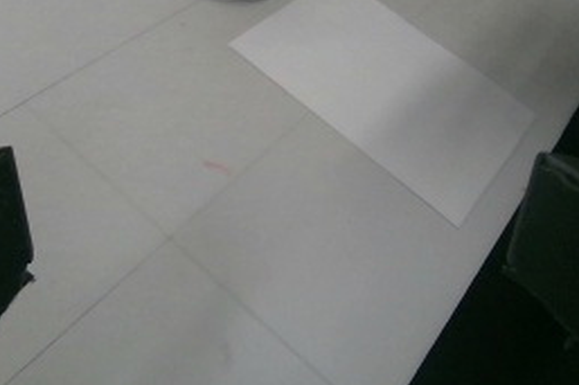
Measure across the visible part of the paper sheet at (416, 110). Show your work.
Physical span ≈ 15.0 cm
Edge pixels: (281, 9), (499, 173)
Span in pixels = √((499 - 281)² + (173 - 9)²) = 273 px
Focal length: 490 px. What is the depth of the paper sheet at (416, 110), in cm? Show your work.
Depth = focal length · physical span / span in pixels = 490 · 15.0 / 273 = 26.9 cm
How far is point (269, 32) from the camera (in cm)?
27.1
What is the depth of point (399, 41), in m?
0.289
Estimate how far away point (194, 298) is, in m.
0.190
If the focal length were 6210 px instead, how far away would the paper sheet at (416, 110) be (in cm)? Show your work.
Depth = focal length · physical span / span in pixels = 6210 · 15.0 / 273 = 341.2 cm
